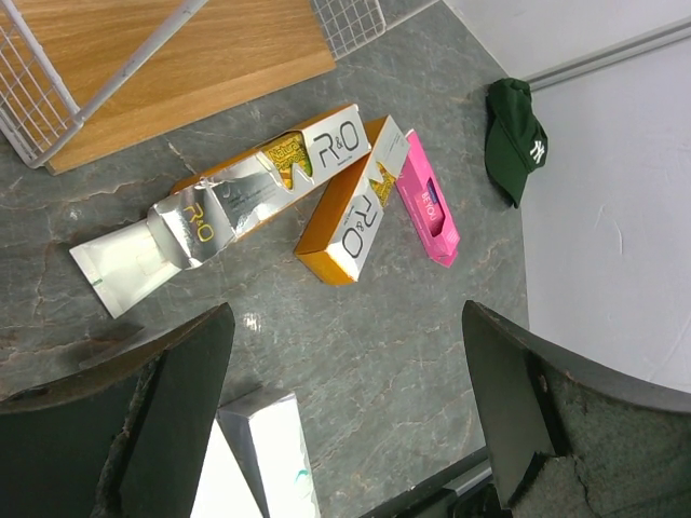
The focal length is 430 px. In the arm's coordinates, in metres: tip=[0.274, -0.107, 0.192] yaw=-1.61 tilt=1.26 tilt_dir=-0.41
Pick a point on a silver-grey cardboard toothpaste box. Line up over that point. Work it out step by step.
Silver-grey cardboard toothpaste box: pixel (260, 423)
Going straight down, the gripper lands at: (133, 330)
Offset right in the picture ~ 0.078 m
Offset up in the picture ~ -0.062 m
Picture right, in the arm's axes = (cos(yaw), sin(yaw)) = (cos(-1.61), sin(-1.61)) = (-0.039, -0.999)
Picture up, in the arm's axes = (-sin(yaw), cos(yaw)) = (0.999, -0.039)
Move = offset right * picture right + offset up * picture up = 0.078 * (-0.039, -0.999) + (-0.062) * (0.999, -0.039) = (-0.065, -0.076) m
Target = tip + move = (0.274, -0.107) + (-0.065, -0.076) = (0.209, -0.183) m
Length of the move = sqrt((-0.065)**2 + (-0.076)**2) = 0.100 m
Already lined up (within 0.02 m)? 0.100 >= 0.02, so no
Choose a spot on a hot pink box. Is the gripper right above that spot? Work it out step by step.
Hot pink box: pixel (418, 186)
Going straight down, the gripper lands at: (133, 330)
Offset right in the picture ~ 0.297 m
Offset up in the picture ~ 0.178 m
Picture right, in the arm's axes = (cos(yaw), sin(yaw)) = (cos(-1.61), sin(-1.61)) = (-0.039, -0.999)
Picture up, in the arm's axes = (-sin(yaw), cos(yaw)) = (0.999, -0.039)
Move = offset right * picture right + offset up * picture up = 0.297 * (-0.039, -0.999) + 0.178 * (0.999, -0.039) = (0.166, -0.304) m
Target = tip + move = (0.274, -0.107) + (0.166, -0.304) = (0.440, -0.411) m
Length of the move = sqrt(0.166**2 + (-0.304)**2) = 0.346 m
Lined up (within 0.02 m)? 0.346 >= 0.02, so no
